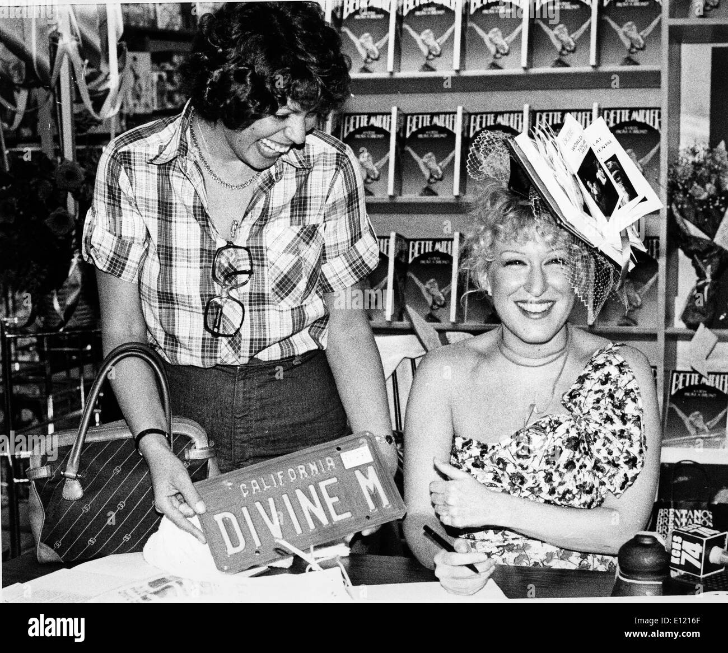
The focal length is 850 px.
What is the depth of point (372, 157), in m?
3.31
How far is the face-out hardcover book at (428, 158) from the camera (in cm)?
328.5
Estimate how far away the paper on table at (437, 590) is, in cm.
140.3
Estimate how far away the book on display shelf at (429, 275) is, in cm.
331.6
